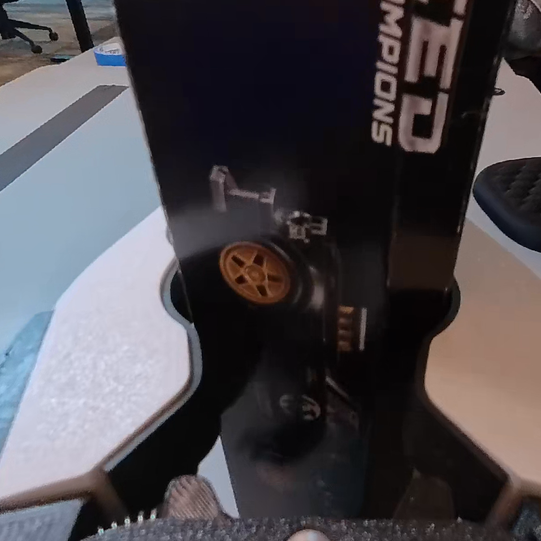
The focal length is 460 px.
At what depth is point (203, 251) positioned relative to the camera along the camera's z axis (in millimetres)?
82

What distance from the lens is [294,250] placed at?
7.5cm

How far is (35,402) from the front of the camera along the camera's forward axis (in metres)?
0.075

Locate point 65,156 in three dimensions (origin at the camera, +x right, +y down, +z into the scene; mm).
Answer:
(-211, -123, 498)

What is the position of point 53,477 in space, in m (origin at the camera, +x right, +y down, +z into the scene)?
(-0.028, 0.027, 0.065)

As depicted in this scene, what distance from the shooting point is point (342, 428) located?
3.81 inches

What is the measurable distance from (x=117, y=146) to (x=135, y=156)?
3.6 cm

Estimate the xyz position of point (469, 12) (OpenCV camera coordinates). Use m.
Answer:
(0.023, -0.030, 0.048)

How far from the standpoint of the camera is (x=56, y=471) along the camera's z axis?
0.066 metres

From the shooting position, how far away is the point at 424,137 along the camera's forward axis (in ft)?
0.189

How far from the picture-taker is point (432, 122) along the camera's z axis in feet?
0.185

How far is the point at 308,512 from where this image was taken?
4.72 inches

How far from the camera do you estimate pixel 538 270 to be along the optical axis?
30.7cm
